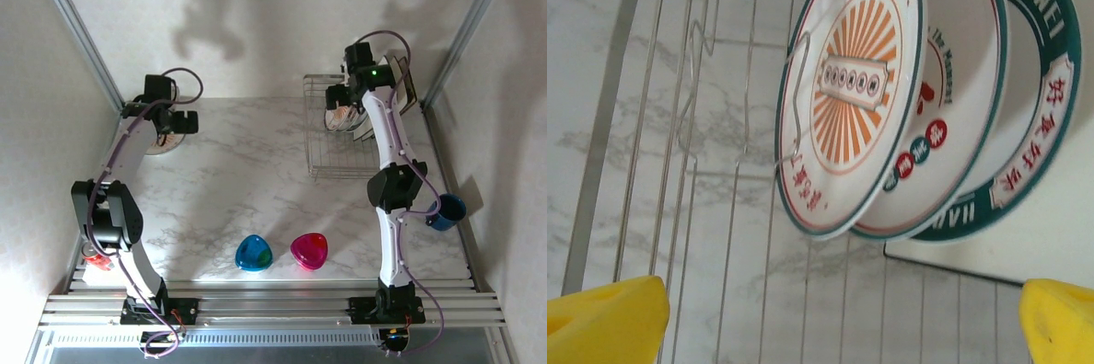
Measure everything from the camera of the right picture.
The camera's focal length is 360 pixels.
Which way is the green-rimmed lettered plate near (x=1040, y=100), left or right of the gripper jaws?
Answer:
right
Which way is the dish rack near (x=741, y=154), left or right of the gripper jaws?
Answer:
left
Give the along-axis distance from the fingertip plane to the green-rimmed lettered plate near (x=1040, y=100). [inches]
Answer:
4
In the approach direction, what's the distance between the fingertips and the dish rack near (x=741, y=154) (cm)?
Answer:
21
